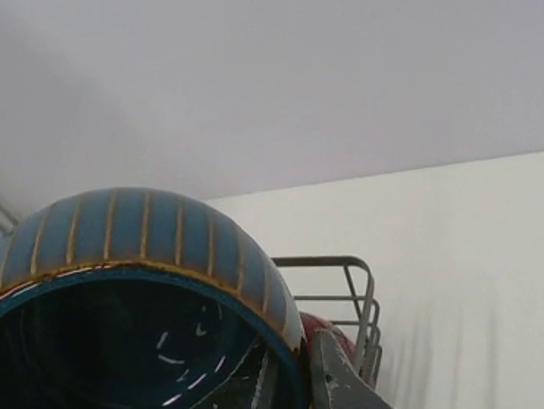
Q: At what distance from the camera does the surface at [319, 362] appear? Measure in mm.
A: 116
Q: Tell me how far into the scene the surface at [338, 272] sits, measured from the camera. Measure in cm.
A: 55.7
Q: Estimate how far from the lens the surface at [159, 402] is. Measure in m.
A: 0.172
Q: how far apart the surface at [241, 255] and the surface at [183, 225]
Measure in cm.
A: 1.4
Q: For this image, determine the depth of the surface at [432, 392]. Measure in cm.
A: 42.5
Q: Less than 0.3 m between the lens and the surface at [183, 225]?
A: yes
